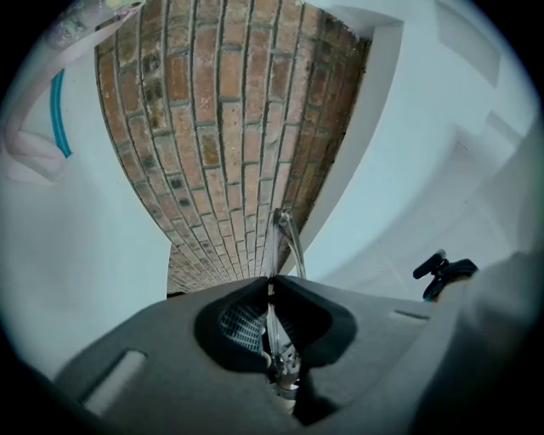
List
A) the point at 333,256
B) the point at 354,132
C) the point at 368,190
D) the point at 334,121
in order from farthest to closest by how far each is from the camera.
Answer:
the point at 333,256, the point at 368,190, the point at 334,121, the point at 354,132

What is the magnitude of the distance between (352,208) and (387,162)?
22.0 cm

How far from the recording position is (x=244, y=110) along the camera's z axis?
0.260 meters

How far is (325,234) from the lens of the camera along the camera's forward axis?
1.999 ft

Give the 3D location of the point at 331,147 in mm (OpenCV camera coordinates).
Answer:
(218, -256, 419)

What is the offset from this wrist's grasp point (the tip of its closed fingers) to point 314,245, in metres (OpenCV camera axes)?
(0.222, 0.111, 0.569)

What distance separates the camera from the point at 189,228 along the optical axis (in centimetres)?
48.0

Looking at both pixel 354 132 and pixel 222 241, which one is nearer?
pixel 354 132

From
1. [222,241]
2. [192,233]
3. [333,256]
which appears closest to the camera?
[192,233]

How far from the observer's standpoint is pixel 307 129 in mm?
346

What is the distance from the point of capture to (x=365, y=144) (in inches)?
10.92

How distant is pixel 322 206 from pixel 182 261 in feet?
2.664

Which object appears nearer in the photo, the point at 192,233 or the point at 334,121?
the point at 334,121

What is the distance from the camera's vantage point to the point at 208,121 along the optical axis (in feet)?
0.822

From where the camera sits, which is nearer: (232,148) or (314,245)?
(232,148)

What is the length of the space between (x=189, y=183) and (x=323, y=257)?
0.862 metres

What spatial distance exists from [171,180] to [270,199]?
14.21 inches

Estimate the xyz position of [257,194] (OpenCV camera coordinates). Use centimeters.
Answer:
(-5.8, -8.1, 48.1)

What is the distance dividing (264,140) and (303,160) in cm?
16.4

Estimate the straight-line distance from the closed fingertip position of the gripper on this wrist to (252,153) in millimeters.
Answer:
348

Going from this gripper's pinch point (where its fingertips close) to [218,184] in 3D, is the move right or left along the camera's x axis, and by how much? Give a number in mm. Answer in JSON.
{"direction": "left", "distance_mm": 183}

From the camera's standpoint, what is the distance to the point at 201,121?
244mm

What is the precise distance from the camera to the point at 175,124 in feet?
0.729

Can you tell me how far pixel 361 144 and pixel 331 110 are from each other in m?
0.146

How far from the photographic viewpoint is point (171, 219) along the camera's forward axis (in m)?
0.415

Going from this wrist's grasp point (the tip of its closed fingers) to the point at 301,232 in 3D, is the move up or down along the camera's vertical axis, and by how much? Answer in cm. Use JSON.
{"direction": "down", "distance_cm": 4.5}

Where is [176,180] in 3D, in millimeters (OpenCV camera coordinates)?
(-286, -107, 324)
